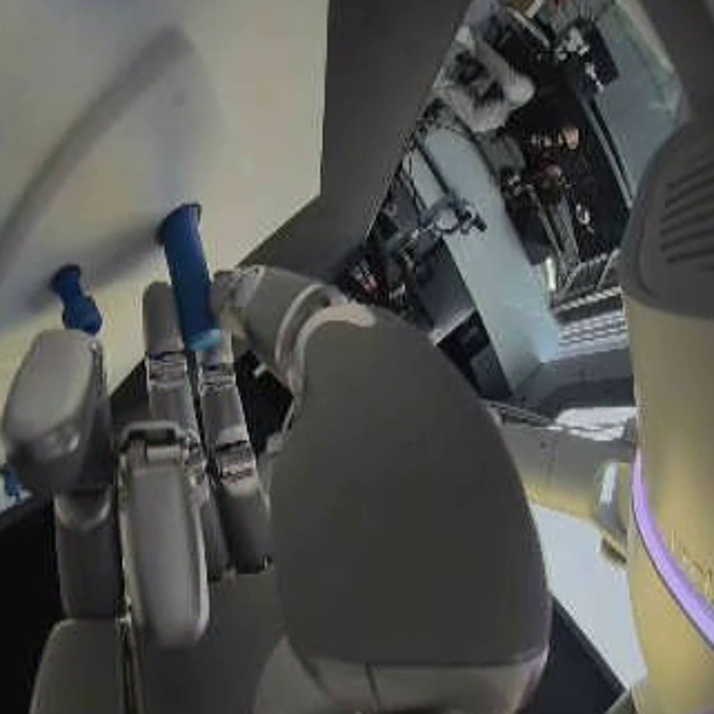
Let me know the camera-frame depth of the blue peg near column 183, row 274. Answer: About 9.6 cm
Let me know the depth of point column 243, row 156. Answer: About 11.5 cm
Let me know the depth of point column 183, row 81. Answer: About 6.2 cm
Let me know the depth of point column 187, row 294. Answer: About 9.5 cm
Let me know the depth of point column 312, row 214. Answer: About 25.9 cm
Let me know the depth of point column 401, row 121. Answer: About 22.2 cm
